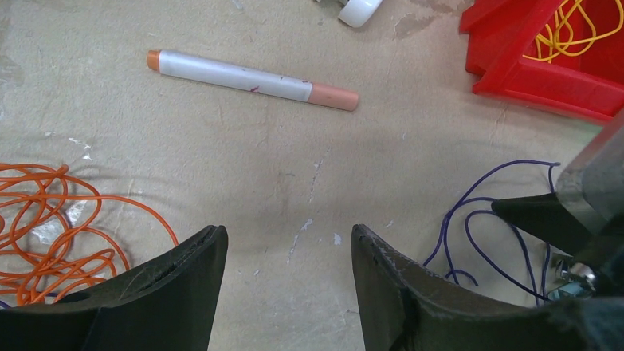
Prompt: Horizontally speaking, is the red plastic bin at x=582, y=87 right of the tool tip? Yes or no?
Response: yes

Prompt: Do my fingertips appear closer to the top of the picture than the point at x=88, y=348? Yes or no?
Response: yes

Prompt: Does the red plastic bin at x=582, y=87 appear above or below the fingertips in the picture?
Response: above

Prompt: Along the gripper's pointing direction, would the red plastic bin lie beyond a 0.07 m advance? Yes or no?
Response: yes

